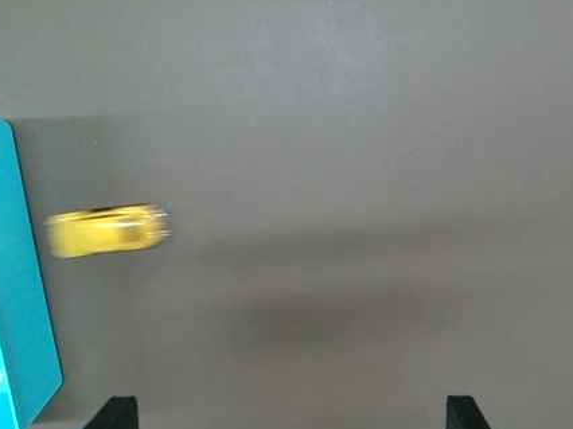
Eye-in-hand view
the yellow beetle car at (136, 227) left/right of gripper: Left.
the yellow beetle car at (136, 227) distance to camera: 55cm.
